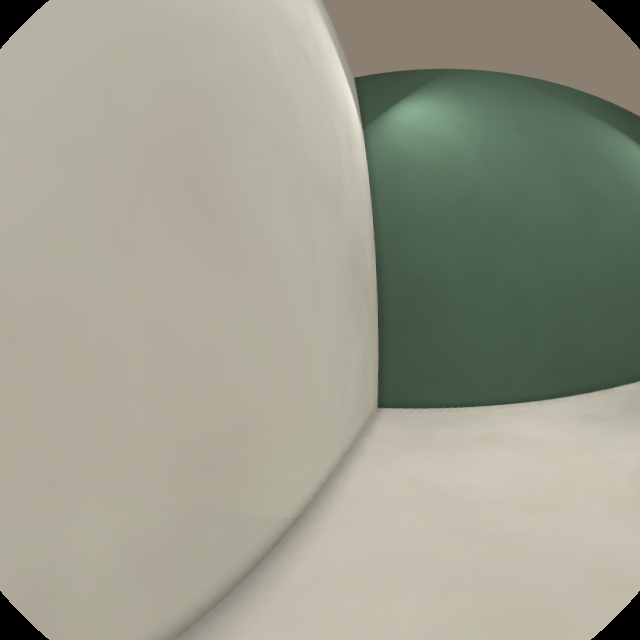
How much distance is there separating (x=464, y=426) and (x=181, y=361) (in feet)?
2.763

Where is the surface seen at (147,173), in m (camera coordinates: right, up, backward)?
(-0.110, 0.093, -0.116)

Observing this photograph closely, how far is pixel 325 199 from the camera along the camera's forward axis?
462 mm

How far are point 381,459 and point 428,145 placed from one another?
154.0 cm

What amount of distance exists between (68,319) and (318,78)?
2.531ft

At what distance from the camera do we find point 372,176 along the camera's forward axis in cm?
121.7

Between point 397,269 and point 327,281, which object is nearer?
point 327,281

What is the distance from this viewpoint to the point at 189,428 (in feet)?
0.490

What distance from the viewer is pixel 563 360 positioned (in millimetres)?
777

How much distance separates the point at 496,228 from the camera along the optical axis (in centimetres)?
96.2

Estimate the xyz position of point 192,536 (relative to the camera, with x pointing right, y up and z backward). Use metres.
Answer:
(-0.097, -0.165, -0.124)

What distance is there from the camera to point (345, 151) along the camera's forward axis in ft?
2.265

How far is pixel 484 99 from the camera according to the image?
0.999 m

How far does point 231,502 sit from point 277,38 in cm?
68.1

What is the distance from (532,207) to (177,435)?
5.119 ft

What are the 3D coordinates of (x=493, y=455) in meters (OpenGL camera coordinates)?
(0.405, -0.316, -0.433)

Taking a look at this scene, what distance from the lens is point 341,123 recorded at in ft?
2.224

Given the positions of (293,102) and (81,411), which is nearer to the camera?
(81,411)

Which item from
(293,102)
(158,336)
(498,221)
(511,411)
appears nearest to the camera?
(158,336)

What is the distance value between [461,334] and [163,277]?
3.650 feet

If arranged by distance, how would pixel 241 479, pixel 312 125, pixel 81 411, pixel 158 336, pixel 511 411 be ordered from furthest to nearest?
1. pixel 511 411
2. pixel 312 125
3. pixel 241 479
4. pixel 158 336
5. pixel 81 411

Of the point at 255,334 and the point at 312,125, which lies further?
the point at 312,125

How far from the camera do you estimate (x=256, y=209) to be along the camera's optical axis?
23.9 centimetres
